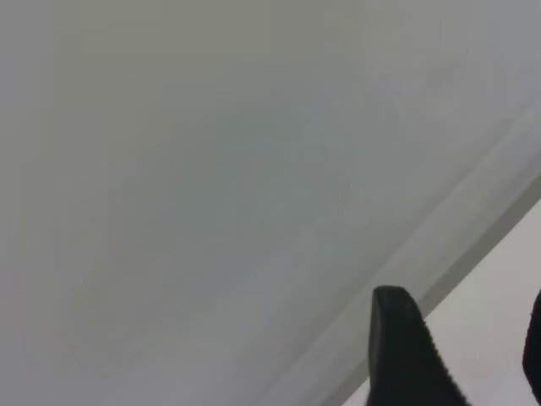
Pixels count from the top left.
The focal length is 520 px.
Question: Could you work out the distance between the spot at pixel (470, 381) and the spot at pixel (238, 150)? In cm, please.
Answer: around 33.9 cm

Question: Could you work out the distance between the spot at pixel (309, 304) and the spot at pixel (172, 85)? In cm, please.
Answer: around 27.2 cm

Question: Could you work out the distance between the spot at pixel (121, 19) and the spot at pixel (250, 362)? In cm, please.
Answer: around 34.7 cm

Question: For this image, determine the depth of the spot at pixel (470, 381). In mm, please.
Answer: around 537 mm

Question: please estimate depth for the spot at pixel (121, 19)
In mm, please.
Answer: around 364 mm

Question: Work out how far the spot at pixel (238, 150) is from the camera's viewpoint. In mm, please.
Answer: around 434 mm

